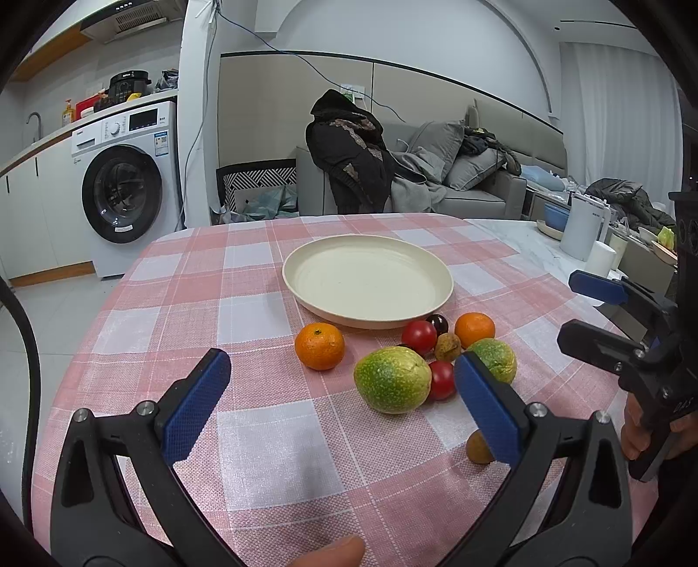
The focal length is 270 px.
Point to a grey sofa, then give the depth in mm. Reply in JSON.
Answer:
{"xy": [473, 205], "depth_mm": 1291}

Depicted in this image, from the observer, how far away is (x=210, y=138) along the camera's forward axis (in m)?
1.161

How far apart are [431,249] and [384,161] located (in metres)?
0.794

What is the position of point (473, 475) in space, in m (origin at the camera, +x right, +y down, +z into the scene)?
(0.086, 0.132, 0.121)

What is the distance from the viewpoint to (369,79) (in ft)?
4.860

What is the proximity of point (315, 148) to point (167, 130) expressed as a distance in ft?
2.204

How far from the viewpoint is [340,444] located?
0.149 metres

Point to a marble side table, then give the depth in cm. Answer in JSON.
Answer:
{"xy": [545, 248], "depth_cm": 73.0}

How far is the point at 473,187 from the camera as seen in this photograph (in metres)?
1.523

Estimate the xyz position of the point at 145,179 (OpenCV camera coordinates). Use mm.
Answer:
(-867, -415, 894)

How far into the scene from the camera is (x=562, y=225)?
80.3cm

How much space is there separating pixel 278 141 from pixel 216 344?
64.56 inches

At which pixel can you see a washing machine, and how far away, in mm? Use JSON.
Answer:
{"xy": [124, 187], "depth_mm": 1015}

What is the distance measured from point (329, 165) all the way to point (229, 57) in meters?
1.166

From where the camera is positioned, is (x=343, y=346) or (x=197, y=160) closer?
(x=343, y=346)

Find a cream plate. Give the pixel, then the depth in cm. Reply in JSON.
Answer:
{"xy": [368, 279], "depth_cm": 32.5}

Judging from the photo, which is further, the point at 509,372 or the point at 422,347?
the point at 422,347

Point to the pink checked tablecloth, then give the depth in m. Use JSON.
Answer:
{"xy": [174, 305], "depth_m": 0.262}

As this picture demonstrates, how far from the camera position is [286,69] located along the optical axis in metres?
1.318

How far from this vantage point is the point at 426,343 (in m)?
0.208

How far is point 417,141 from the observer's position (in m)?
1.460

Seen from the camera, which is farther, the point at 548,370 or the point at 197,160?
the point at 197,160

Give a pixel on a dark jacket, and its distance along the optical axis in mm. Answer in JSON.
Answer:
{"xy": [349, 148], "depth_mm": 952}
